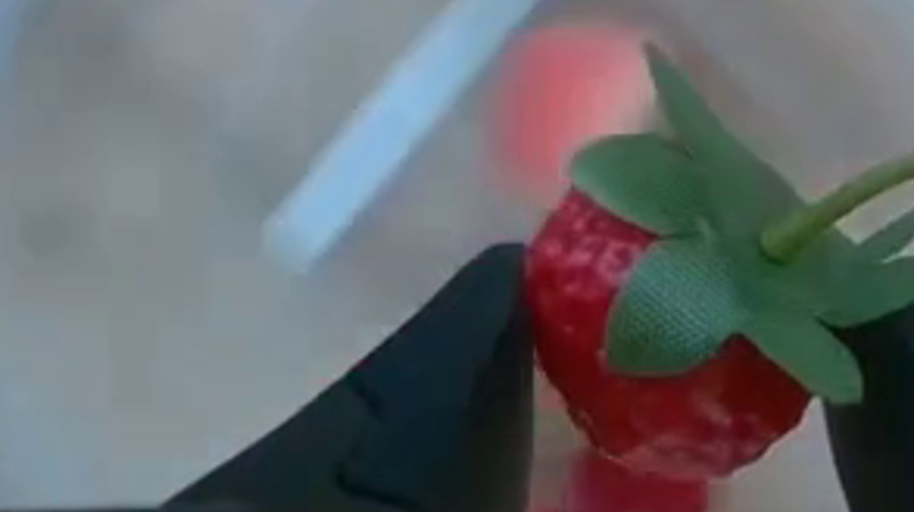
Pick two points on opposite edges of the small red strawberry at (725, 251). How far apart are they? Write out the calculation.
Real span ≈ 2.9 cm
Endpoints: (571, 168), (859, 324)
Span in the image = √((859 - 571)² + (324 - 168)²) = 328 px
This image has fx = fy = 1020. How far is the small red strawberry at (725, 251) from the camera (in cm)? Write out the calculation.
Depth = focal length · real span / span in the image = 1020 · 2.9 / 328 = 9.0 cm
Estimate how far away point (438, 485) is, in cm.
6.0
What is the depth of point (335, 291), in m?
0.200
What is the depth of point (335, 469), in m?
0.061
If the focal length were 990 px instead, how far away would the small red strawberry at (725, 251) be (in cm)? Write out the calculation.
Depth = focal length · real span / span in the image = 990 · 2.9 / 328 = 8.8 cm
